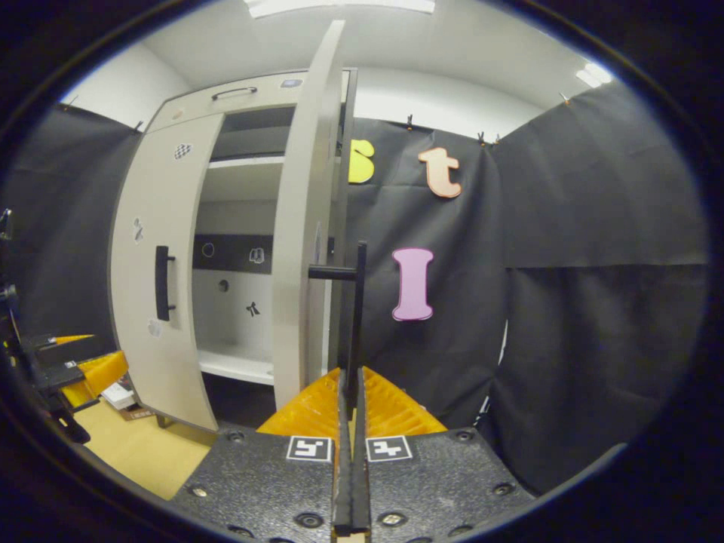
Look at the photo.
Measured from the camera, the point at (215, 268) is 65.7 centimetres away.
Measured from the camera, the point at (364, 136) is 79.9 centimetres away.
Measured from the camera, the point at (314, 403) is 9.9 centimetres away.
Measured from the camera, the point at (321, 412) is 9.1 centimetres away.
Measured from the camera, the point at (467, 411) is 86.7 centimetres away.
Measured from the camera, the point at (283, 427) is 7.6 centimetres away.
